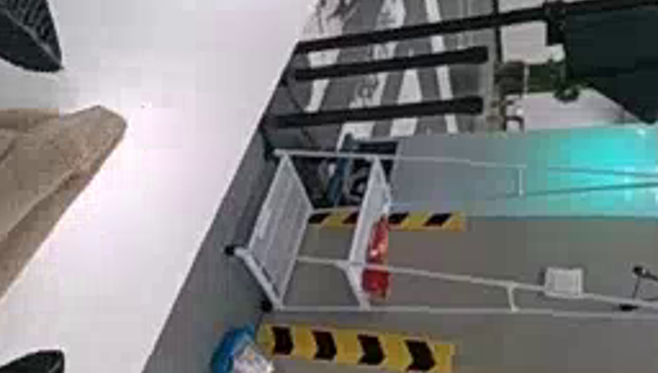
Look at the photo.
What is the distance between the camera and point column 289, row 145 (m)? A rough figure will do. Around 2.6 meters.
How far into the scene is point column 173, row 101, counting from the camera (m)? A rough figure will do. It's 0.5 meters away.
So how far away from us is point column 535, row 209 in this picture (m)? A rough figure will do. I'd say 2.4 meters.
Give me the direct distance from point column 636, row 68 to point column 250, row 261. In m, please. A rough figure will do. Estimated: 1.5 meters.
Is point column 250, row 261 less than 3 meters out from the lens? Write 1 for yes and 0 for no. 1
